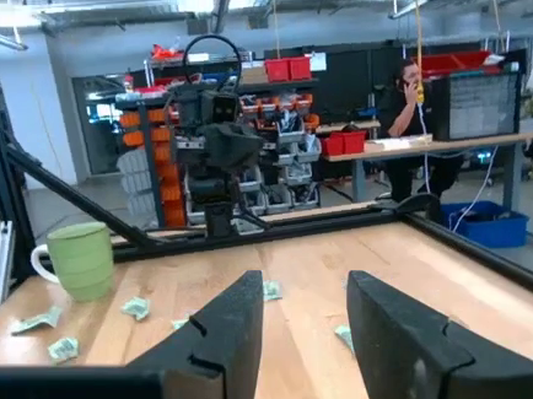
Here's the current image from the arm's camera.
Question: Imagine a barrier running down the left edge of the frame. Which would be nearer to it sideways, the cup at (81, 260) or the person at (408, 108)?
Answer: the cup

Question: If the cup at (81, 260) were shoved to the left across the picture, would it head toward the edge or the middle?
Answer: the edge

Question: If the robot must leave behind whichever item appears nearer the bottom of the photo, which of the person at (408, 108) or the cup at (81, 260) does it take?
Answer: the person

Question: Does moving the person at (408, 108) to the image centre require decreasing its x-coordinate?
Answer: yes

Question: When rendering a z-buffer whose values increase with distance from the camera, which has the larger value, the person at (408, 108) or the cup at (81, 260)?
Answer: the person

